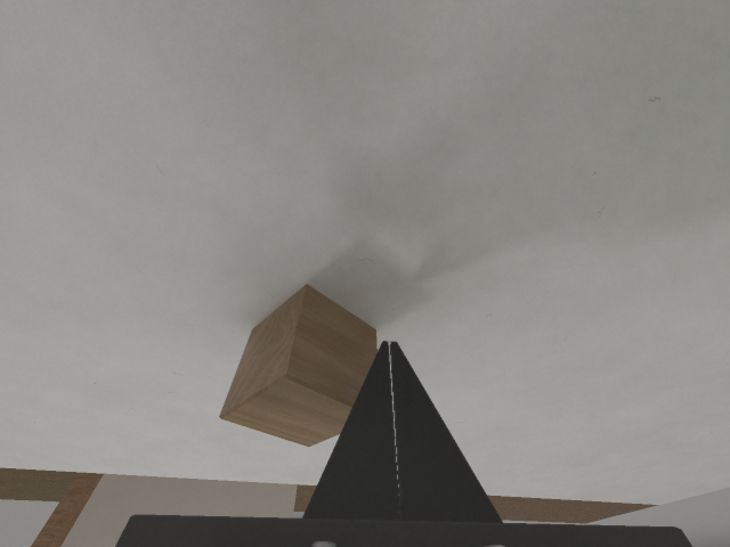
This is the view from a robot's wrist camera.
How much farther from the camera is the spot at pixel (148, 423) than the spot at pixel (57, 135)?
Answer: Around 13.3 centimeters, I think.
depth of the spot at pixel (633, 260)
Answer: The camera is 11.7 centimeters from the spot at pixel (633, 260).
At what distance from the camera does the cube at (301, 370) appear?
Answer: Looks like 9.5 centimeters.
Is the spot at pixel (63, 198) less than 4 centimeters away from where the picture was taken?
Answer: No.
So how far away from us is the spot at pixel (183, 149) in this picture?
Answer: Its depth is about 8.7 centimeters.
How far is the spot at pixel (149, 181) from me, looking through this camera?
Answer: It's 9.4 centimeters away.
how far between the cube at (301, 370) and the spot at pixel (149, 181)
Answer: Just about 8.1 centimeters.
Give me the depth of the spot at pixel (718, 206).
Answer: 10.1 centimeters, roughly.
